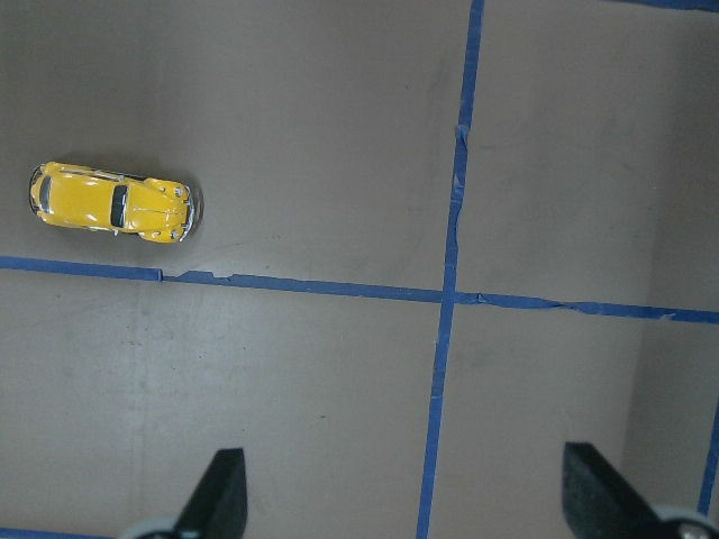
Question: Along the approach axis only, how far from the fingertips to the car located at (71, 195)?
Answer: 22.6 cm

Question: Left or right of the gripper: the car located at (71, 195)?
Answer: left

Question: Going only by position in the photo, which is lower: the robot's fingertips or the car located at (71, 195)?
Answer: the robot's fingertips

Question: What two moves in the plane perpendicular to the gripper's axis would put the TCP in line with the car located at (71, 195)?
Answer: left: 22.3 cm / up: 9.1 cm

